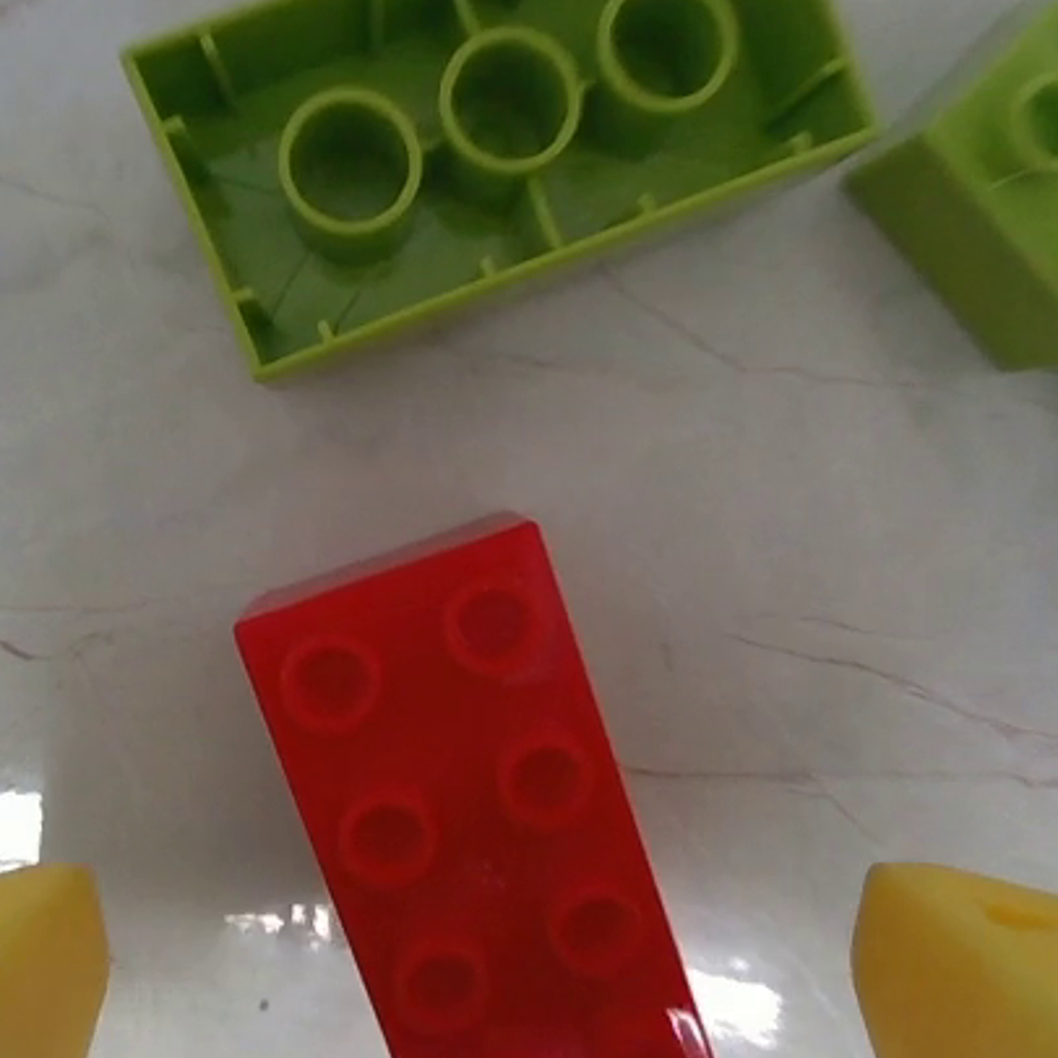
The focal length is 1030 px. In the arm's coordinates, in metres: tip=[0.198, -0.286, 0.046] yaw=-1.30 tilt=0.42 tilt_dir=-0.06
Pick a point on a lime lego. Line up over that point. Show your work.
Lime lego: at (501, 128)
Spot straight below the gripper: (463, 879)
Error right in the image ≈ 0.006 m
Error up in the image ≈ 0.077 m
Image right, in the arm's axes = (cos(yaw), sin(yaw)) = (cos(-1.30), sin(-1.30)) = (0.267, -0.964)
Image up, in the arm's axes = (-sin(yaw), cos(yaw)) = (0.964, 0.267)
Move = error right · image right + error up · image up = 0.006 · (0.267, -0.964) + 0.077 · (0.964, 0.267) = (0.076, 0.015) m
Goal = tip + move = (0.198, -0.286) + (0.076, 0.015) = (0.274, -0.271) m
Length of the move = √(0.076² + 0.015²) = 0.077 m
Lined up before the move (within 0.02 m)? 0.077 ≥ 0.02, so no
